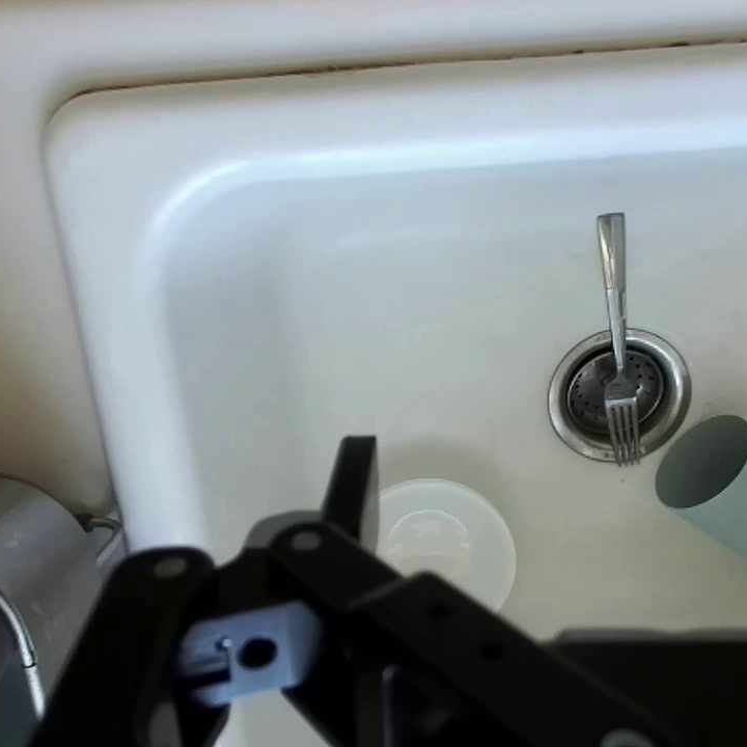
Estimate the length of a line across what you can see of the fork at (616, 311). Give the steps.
Actual size ≈ 19.7 cm
Edge pixels: (612, 214), (624, 465)
Size in pixels = sqrt((624 - 612)^2 + (465 - 214)^2) = 251 px
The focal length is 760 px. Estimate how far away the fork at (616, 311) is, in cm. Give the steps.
Depth = focal length * actual size / size in pixels = 760 * 19.7 / 251 = 59.6 cm
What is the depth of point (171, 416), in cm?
40.8
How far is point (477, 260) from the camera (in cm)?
55.2
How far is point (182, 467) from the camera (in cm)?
41.7
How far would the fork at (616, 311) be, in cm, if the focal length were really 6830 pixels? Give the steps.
Depth = focal length * actual size / size in pixels = 6830 * 19.7 / 251 = 536.1 cm
